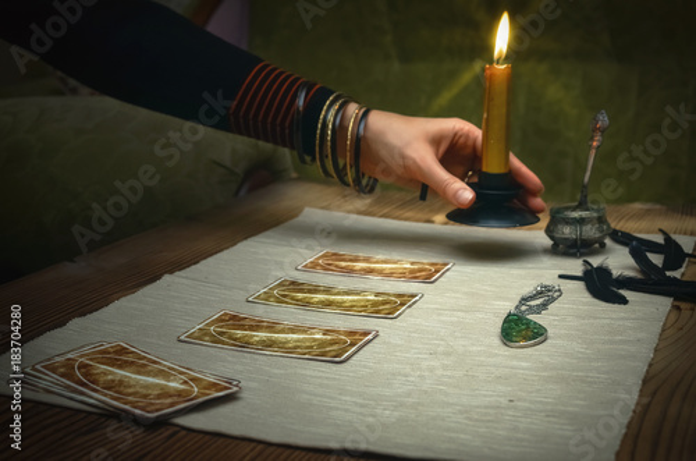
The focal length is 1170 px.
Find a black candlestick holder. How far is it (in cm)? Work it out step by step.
Location: (494, 204)
Edge pixels: (447, 213), (538, 216)
Size in the image = sqrt((538 - 447)^2 + (216 - 213)^2) = 91 px
Real size: about 7.8 cm
Depth = focal length * real size / size in the image = 1170 * 7.8 / 91 = 100.3 cm
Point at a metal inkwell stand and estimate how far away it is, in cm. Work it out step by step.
Location: (581, 213)
Edge pixels: (571, 252), (603, 110)
Size in the image = sqrt((603 - 571)^2 + (252 - 110)^2) = 146 px
Real size: about 12.4 cm
Depth = focal length * real size / size in the image = 1170 * 12.4 / 146 = 99.4 cm
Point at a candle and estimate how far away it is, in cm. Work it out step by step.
Location: (497, 106)
Edge pixels: (493, 172), (505, 11)
Size in the image = sqrt((505 - 493)^2 + (172 - 11)^2) = 161 px
Real size: about 13.7 cm
Depth = focal length * real size / size in the image = 1170 * 13.7 / 161 = 99.6 cm
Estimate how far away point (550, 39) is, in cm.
135.1
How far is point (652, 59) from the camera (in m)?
1.319
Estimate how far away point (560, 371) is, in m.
0.779
